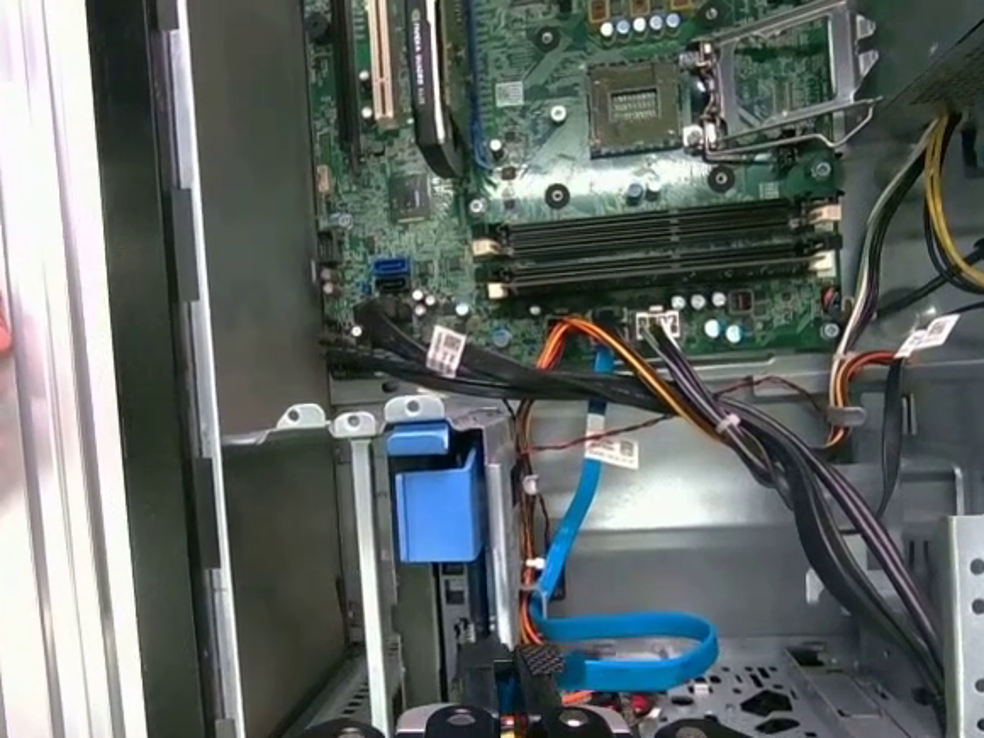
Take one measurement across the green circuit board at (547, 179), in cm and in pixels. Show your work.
Actual size ≈ 24.6 cm
Edge pixels: (316, 179), (838, 179)
Size in the image = 838 − 316 = 522 px
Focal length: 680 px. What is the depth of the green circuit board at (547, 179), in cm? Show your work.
Depth = focal length × actual size / size in the image = 680 × 24.6 / 522 = 32.0 cm
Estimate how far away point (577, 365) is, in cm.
31.2
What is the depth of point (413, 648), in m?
0.20
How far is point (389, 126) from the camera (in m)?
0.33
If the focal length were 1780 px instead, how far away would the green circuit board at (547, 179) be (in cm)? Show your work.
Depth = focal length × actual size / size in the image = 1780 × 24.6 / 522 = 83.9 cm
